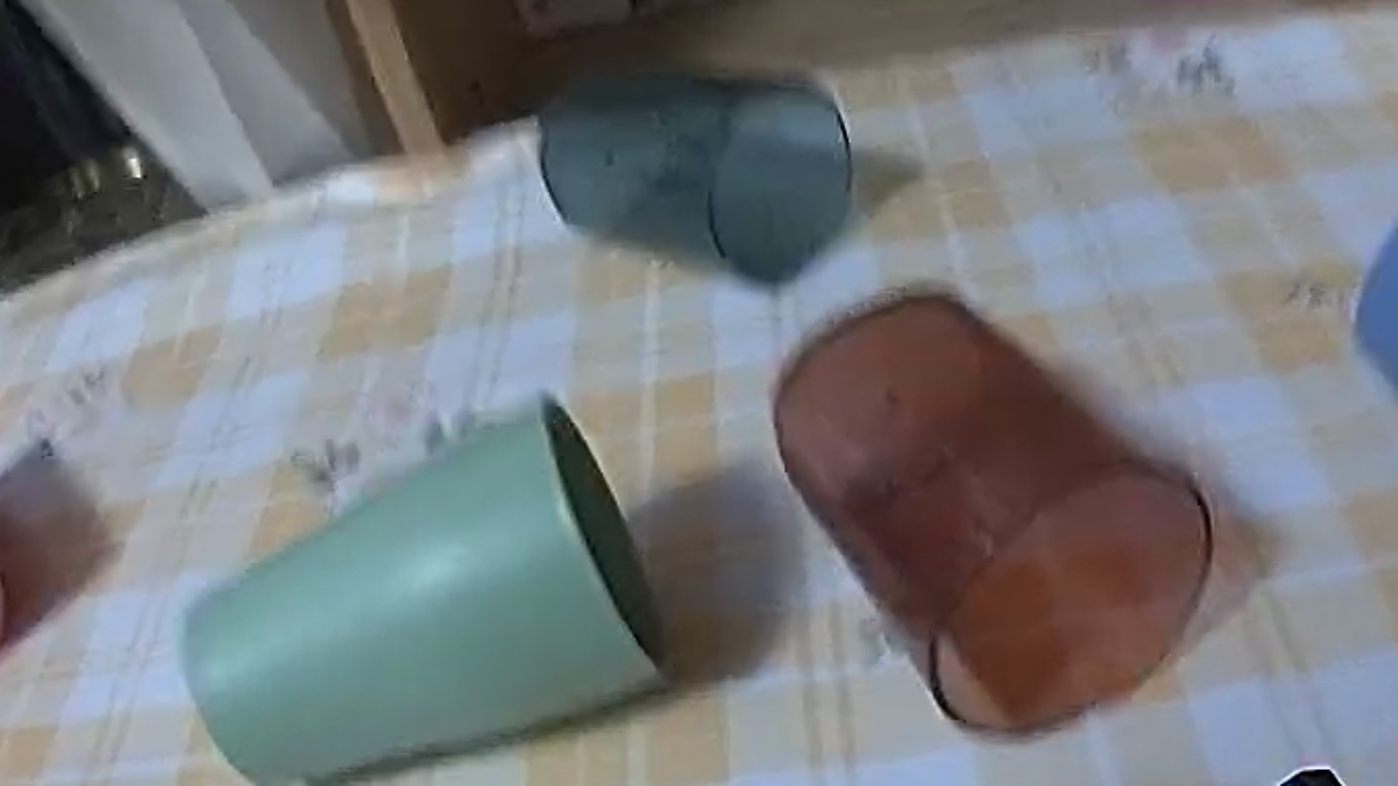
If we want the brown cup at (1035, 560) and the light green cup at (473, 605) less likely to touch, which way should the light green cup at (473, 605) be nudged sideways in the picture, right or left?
Left
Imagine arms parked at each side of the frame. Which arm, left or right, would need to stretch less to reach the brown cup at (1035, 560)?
Right
